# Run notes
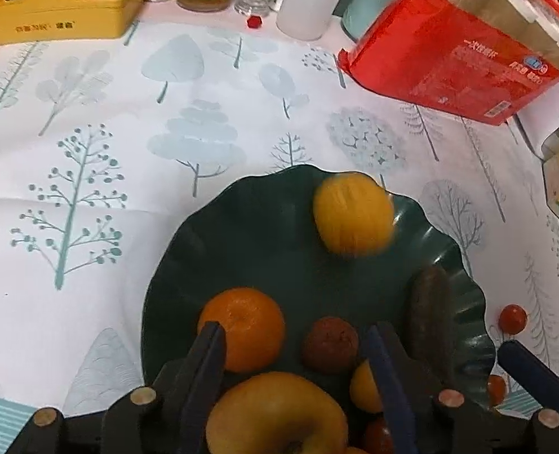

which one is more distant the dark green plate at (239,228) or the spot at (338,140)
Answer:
The spot at (338,140)
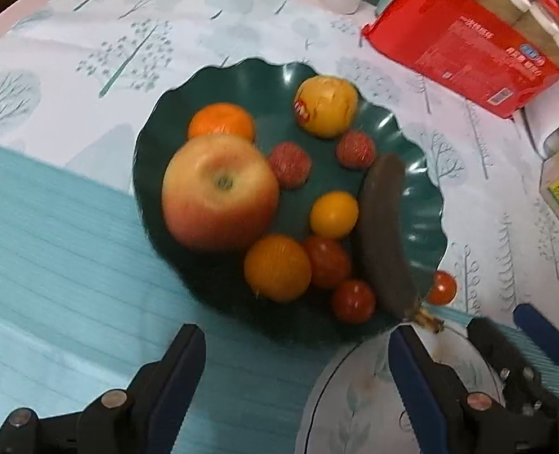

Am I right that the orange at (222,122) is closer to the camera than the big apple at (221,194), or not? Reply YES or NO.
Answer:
NO
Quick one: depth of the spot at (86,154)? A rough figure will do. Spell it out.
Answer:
Nine inches
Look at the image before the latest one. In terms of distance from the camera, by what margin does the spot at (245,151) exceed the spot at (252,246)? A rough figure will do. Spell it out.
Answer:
Two inches
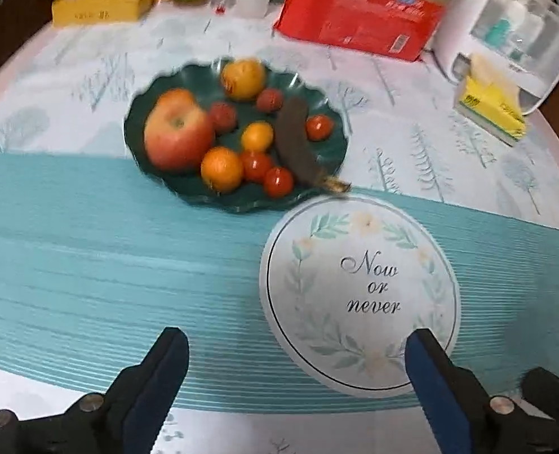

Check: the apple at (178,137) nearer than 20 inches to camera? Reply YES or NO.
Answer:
YES
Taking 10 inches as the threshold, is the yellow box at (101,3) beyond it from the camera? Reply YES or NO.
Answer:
YES
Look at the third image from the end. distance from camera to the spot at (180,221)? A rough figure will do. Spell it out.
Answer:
Nine inches
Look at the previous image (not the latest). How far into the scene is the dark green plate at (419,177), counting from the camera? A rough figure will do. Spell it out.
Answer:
Eleven inches
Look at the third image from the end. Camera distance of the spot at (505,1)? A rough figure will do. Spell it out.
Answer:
Nine inches
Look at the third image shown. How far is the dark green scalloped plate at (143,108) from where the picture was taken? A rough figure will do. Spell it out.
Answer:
Fourteen inches
